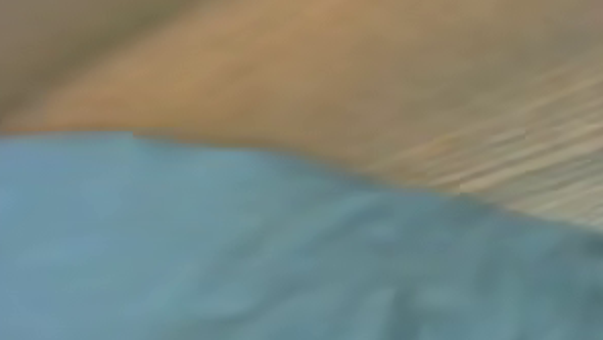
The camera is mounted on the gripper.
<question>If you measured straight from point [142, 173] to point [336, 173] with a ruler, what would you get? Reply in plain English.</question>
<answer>In the real scene, point [142, 173] and point [336, 173] are separated by 4 in, point to point.</answer>
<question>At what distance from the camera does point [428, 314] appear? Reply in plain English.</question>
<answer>The distance from the camera to point [428, 314] is 9 in.</answer>
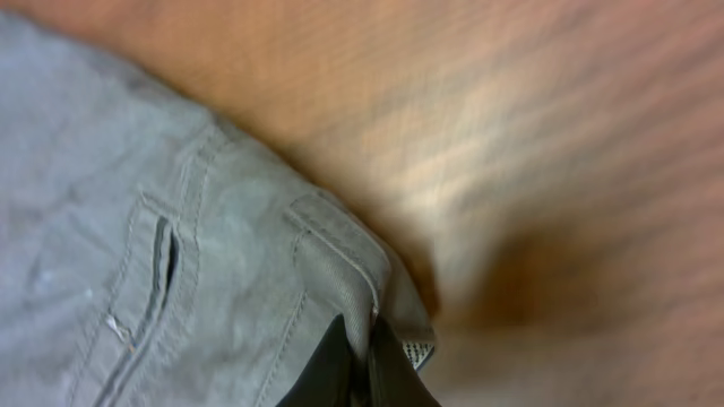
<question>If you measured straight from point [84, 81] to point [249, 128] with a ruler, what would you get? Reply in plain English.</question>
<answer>In the real scene, point [84, 81] and point [249, 128] are separated by 4 in, point to point.</answer>
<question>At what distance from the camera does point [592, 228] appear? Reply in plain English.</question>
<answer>The distance from the camera to point [592, 228] is 4 in.</answer>
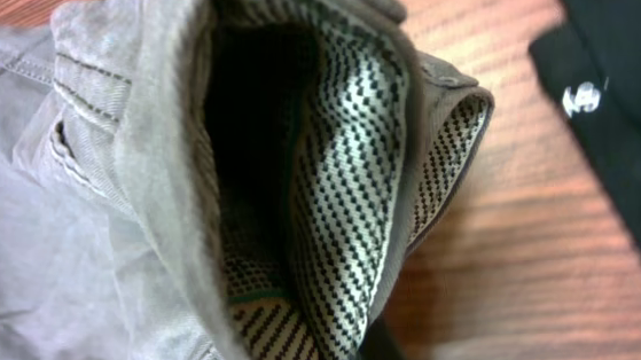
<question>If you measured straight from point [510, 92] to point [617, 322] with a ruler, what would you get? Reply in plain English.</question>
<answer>In the real scene, point [510, 92] and point [617, 322] are separated by 5 in, point to point.</answer>
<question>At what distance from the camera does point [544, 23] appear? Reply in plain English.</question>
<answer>The distance from the camera to point [544, 23] is 7 in.</answer>
